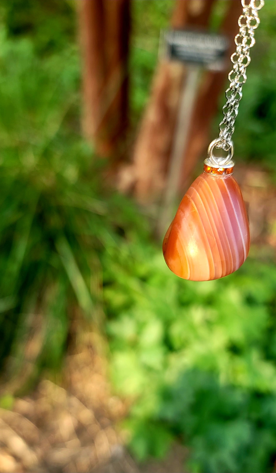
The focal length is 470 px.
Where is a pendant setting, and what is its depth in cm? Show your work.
Location: (209, 225)
Opposite edges: (197, 280), (231, 144)
Apparent size = √((231 − 197)² + (280 − 144)²) = 140 px
True size ≈ 3.3 cm
Depth = focal length × true size ÷ apparent size = 470 × 3.3 ÷ 140 = 11.1 cm
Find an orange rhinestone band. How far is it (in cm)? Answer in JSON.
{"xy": [218, 170], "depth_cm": 11.0}
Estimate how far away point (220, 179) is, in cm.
11.1
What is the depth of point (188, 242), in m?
0.112
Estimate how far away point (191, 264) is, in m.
0.112
